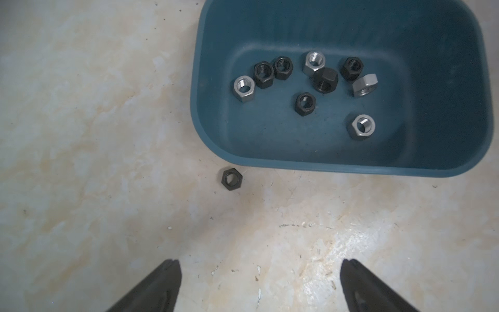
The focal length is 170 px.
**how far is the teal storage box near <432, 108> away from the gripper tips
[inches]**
9.0

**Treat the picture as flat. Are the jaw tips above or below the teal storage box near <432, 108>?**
below

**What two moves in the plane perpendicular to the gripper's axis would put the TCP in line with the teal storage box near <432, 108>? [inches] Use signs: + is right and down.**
7.2, -2.2

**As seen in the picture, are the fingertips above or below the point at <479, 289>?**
above

